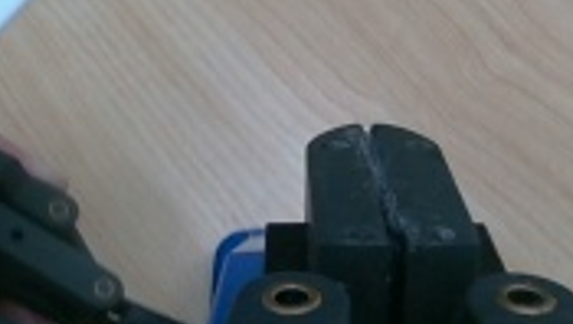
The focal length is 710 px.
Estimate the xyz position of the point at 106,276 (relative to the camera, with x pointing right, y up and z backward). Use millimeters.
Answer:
(-43, -28, -174)

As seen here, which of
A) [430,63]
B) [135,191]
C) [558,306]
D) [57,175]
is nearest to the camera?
[558,306]

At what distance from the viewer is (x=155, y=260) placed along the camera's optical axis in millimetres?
236

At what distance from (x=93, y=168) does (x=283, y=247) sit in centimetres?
18.6

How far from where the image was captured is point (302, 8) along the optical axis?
307 millimetres

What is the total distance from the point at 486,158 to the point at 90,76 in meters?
0.158

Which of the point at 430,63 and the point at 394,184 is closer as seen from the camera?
the point at 394,184

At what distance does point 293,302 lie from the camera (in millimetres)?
71

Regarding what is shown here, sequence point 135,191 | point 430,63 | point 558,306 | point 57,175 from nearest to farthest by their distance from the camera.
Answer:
point 558,306 → point 57,175 → point 135,191 → point 430,63

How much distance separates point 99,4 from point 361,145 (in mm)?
245

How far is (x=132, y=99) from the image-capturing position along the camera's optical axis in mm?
279

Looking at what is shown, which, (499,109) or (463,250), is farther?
(499,109)

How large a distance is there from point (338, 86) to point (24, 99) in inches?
4.86

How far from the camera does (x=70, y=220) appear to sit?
6.92 inches

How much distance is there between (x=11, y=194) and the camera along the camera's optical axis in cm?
17.0

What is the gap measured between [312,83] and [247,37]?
0.038m

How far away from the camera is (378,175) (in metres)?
0.090

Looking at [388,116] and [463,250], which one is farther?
[388,116]

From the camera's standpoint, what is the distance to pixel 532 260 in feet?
0.753

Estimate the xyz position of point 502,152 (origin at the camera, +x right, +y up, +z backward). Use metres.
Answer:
(0.079, 0.004, -0.256)

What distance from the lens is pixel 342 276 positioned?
0.253 feet

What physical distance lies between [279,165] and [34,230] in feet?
0.348

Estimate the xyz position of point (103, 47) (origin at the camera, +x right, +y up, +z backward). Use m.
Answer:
(-0.076, 0.048, -0.298)
